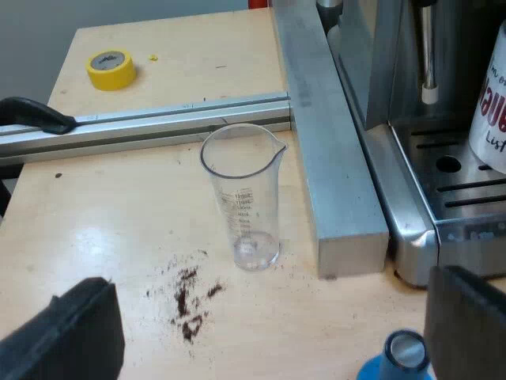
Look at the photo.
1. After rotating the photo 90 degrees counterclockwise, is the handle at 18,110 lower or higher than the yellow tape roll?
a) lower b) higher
a
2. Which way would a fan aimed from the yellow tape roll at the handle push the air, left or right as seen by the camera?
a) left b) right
a
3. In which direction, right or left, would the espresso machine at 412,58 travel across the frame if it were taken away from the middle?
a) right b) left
a
